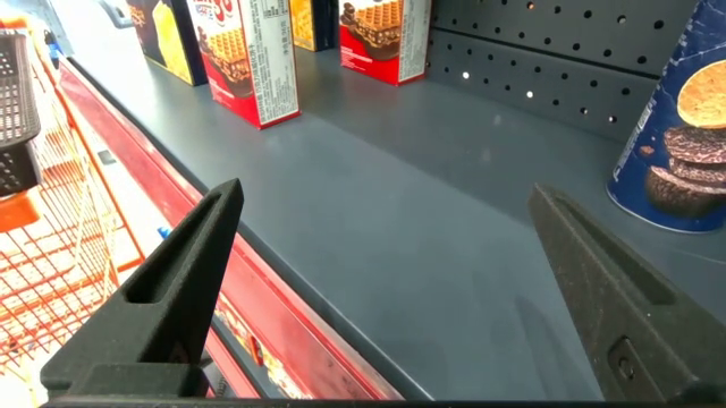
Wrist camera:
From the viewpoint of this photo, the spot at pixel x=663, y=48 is 265 millimetres away.
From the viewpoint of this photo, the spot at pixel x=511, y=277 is 186 millimetres away.
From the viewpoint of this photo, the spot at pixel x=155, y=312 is 73 millimetres away.
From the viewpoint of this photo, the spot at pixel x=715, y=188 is 190 millimetres away.
